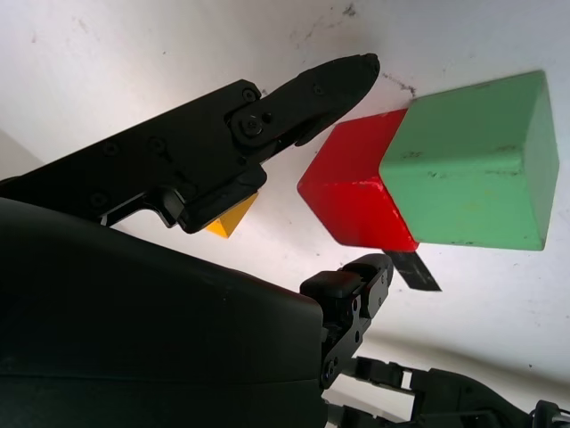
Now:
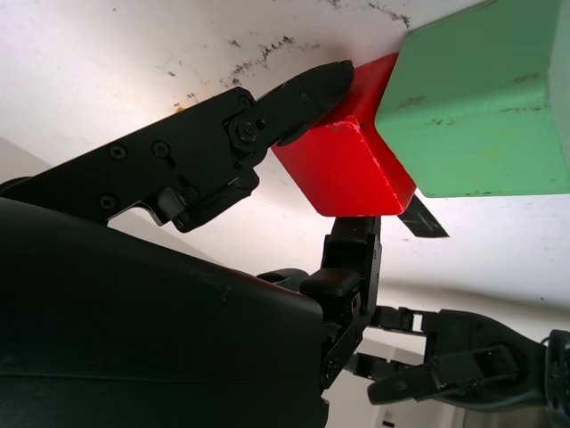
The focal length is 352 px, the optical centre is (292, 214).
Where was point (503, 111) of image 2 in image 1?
[487, 172]
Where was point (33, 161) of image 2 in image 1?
hidden
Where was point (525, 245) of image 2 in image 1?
[513, 307]
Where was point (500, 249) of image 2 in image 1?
[490, 308]
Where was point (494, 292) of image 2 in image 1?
[483, 354]
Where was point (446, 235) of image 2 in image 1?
[438, 289]
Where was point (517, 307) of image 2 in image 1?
[505, 373]
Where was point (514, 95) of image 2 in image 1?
[495, 160]
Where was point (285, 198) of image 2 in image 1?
[288, 237]
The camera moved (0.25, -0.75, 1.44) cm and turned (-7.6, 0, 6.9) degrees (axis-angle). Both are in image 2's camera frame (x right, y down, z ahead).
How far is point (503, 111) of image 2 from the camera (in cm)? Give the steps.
Match in image 1: (487, 172)
Lens distortion: small
With the camera's turn undone = (487, 172) rotated by (7.6, 0, -6.9) degrees = (483, 100)
Disparity in x = 483 - 503 = -20 px
Pixels from centre = 483 - 292 = 191 px
Depth = (focal length * move right - pixels from centre * move ahead) / disparity = (352 * 0.25 - 191 * 1.44) / (-20) = (88 - 275.04) / (-20) = -187.04 / (-20) = 9.4 cm
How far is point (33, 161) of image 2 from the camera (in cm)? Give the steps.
Match in image 1: hidden, so can't triangulate
Depth by eye ≈ 60.9 cm
